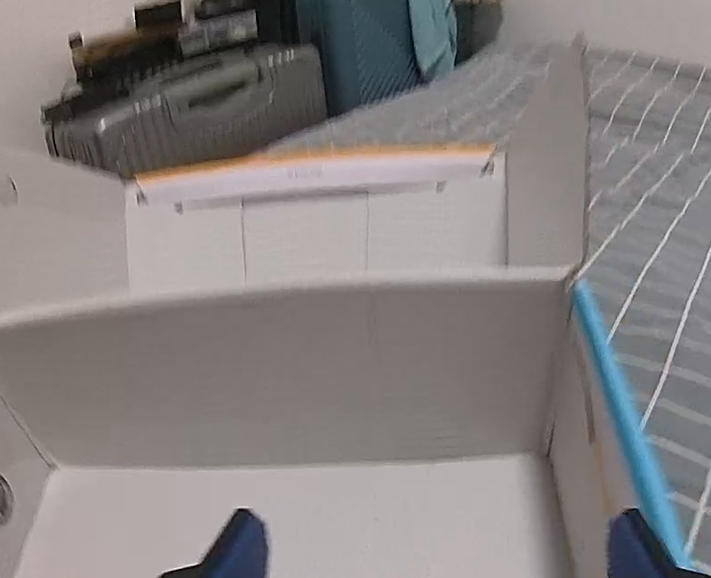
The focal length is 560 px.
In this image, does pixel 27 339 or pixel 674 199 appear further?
pixel 674 199

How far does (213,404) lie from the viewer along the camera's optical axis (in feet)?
0.949

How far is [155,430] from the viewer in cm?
30.4

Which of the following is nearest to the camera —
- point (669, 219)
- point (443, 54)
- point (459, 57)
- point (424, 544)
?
point (424, 544)

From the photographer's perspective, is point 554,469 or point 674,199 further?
point 674,199

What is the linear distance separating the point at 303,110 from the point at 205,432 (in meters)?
0.754

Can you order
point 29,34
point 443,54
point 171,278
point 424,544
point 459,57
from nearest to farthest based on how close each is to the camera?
1. point 424,544
2. point 171,278
3. point 29,34
4. point 443,54
5. point 459,57

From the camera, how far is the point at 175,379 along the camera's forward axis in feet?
0.920

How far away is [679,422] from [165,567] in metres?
0.317

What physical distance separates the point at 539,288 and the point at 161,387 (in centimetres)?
19.8

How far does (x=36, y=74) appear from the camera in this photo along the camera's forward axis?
0.801 metres

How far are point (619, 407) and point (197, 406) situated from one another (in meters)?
0.213

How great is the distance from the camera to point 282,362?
270 millimetres

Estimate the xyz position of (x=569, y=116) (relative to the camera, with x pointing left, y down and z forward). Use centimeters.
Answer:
(-10.3, -9.0, 25.7)

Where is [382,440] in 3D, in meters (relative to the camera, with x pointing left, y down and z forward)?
(-0.014, 0.082, 0.295)

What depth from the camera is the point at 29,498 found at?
0.302 m

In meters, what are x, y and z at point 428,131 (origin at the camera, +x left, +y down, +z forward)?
(-0.104, -0.242, 0.825)

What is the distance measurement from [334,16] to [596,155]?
52.8cm

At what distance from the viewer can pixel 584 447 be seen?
211mm

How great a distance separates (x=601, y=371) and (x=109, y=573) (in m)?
0.276

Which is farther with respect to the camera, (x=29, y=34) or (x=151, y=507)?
(x=29, y=34)

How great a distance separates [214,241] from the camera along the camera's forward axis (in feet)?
1.597

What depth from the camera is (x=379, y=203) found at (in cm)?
47.3
